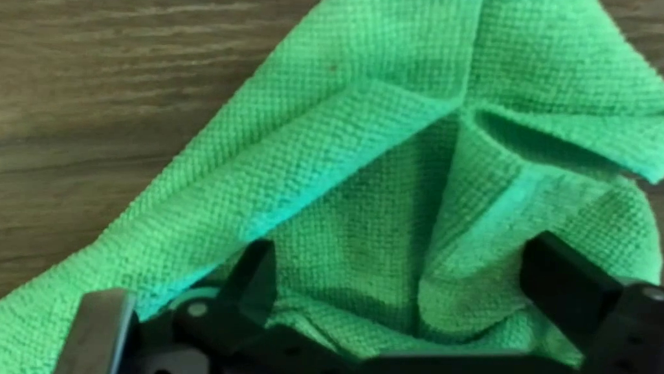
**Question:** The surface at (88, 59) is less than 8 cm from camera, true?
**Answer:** no

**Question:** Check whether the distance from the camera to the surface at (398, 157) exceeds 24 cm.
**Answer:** no

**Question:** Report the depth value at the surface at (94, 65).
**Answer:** 13.0 cm

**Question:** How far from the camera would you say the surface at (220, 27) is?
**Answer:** 12.8 cm

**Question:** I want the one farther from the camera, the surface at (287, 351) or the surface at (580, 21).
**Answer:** the surface at (580, 21)

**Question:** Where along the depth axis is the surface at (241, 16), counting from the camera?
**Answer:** 12.7 cm

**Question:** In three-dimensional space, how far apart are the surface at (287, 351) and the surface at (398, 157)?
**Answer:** 6.9 cm

